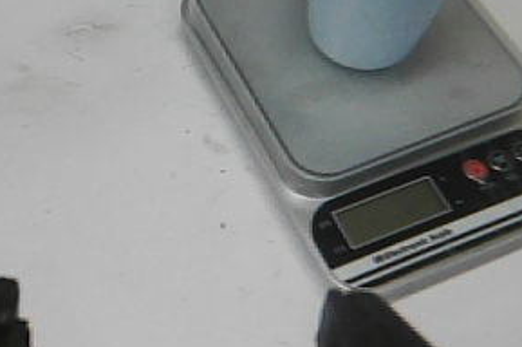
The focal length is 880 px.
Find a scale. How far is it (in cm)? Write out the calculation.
Pixel: (418, 168)
Endpoints: (265, 167), (502, 34)
Apparent size = sqrt((502 - 265)**2 + (167 - 34)**2) = 272 px
True size ~ 14.5 cm
Depth = focal length * true size / apparent size = 880 * 14.5 / 272 = 46.9 cm
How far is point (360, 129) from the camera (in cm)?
42.7
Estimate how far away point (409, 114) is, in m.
0.433
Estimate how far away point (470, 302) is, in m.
0.419
